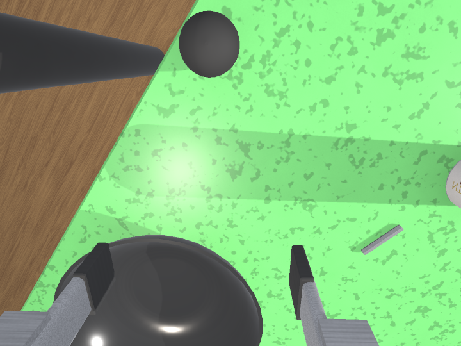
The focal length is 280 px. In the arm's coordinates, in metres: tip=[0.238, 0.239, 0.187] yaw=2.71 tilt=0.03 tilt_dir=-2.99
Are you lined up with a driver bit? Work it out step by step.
Driver bit: at (382, 239)
Going straight down, the gripper lands at: (215, 176)
Gap right in the image ≈ 0.148 m
Gap up in the image ≈ -0.059 m
Image right, in the arm's axes = (cos(yaw), sin(yaw)) = (cos(2.71), sin(2.71)) = (-0.908, 0.418)
Image up, in the arm's axes = (-sin(yaw), cos(yaw)) = (-0.418, -0.908)
Move = gap right × image right + gap up × image up = 0.148 × (-0.908, 0.418) + (-0.059) × (-0.418, -0.908) = (-0.110, 0.115) m
Target = tip + move = (0.238, 0.239) + (-0.110, 0.115) = (0.128, 0.354) m
Distance to move = √((-0.110)² + 0.115²) = 0.159 m
Lined up (within 0.02 m)? 0.159 ≥ 0.02, so no
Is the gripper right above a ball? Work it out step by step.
Ball: at (209, 43)
Going straight down, the gripper lands at: (215, 176)
Gap right in the image ≈ 0.002 m
Gap up in the image ≈ 0.100 m
Image right, in the arm's axes = (cos(yaw), sin(yaw)) = (cos(2.71), sin(2.71)) = (-0.908, 0.418)
Image up, in the arm's axes = (-sin(yaw), cos(yaw)) = (-0.418, -0.908)
Move = gap right × image right + gap up × image up = 0.002 × (-0.908, 0.418) + 0.100 × (-0.418, -0.908) = (-0.044, -0.090) m
Target = tip + move = (0.238, 0.239) + (-0.044, -0.090) = (0.194, 0.149) m
Distance to move = √((-0.044)² + (-0.090)²) = 0.100 m
Lined up (within 0.02 m)? 0.100 ≥ 0.02, so no
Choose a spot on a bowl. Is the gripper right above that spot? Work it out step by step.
Bowl: at (170, 298)
Going straight down, the gripper lands at: (215, 176)
Gap right in the image ≈ -0.049 m
Gap up in the image ≈ -0.128 m
Image right, in the arm's axes = (cos(yaw), sin(yaw)) = (cos(2.71), sin(2.71)) = (-0.908, 0.418)
Image up, in the arm's axes = (-sin(yaw), cos(yaw)) = (-0.418, -0.908)
Move = gap right × image right + gap up × image up = -0.049 × (-0.908, 0.418) + (-0.128) × (-0.418, -0.908) = (0.098, 0.096) m
Target = tip + move = (0.238, 0.239) + (0.098, 0.096) = (0.336, 0.335) m
Distance to move = √(0.098² + 0.096²) = 0.137 m
Lined up (within 0.02 m)? 0.137 ≥ 0.02, so no
